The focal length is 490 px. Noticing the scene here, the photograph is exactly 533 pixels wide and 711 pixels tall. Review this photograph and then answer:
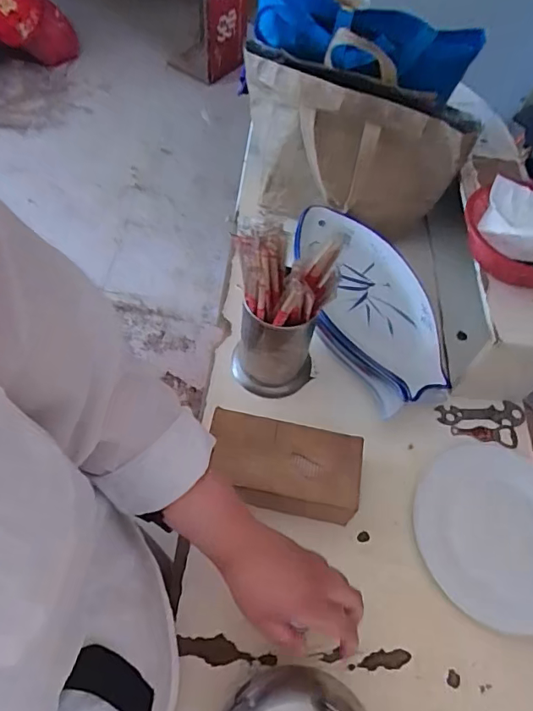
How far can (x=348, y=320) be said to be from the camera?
734mm

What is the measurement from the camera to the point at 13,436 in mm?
224

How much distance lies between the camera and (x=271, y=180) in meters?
0.841

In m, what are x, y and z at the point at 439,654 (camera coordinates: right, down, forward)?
(0.196, 0.339, 0.553)

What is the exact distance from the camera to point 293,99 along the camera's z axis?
0.767m

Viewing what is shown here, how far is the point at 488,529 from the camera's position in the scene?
0.644m

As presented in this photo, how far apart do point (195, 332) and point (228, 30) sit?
1.432 m

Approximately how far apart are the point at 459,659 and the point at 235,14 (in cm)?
247.2

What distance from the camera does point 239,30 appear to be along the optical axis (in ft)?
7.024

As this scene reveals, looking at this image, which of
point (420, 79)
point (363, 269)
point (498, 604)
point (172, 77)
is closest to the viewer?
point (498, 604)

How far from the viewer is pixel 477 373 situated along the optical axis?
68.6 cm

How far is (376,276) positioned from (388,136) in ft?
0.686

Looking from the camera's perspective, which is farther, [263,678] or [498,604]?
[498,604]

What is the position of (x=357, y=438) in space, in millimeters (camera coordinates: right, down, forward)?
(117, 107, 629)

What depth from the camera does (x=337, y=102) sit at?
0.739 metres

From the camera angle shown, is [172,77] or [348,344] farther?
[172,77]

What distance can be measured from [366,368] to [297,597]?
1.131ft

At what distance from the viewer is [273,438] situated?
0.625 metres

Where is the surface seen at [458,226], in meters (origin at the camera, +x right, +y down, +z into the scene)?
(0.331, -0.222, 0.841)

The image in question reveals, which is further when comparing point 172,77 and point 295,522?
point 172,77

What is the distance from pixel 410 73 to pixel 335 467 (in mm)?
544

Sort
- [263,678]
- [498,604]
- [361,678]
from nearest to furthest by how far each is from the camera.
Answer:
[263,678] → [361,678] → [498,604]

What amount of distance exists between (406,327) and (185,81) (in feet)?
7.320
